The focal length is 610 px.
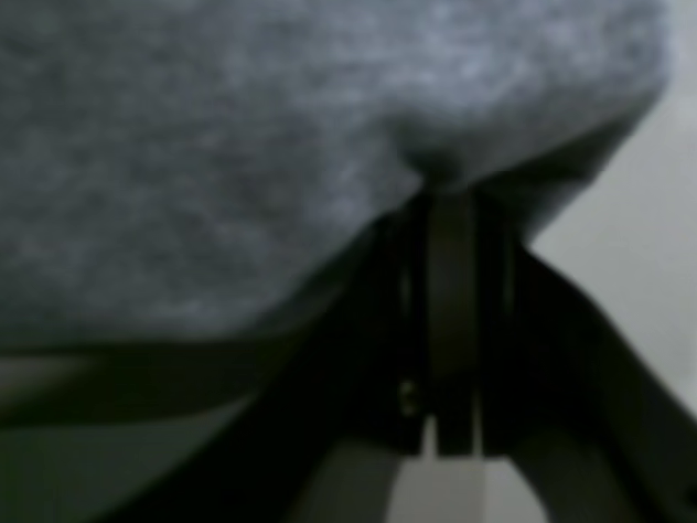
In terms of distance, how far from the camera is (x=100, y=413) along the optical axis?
0.152m

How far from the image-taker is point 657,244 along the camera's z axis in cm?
12.8

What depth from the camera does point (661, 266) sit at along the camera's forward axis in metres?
0.128

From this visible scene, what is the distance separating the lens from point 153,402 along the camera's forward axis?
150 mm

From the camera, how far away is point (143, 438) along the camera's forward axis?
150mm

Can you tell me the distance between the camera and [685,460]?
0.054 metres
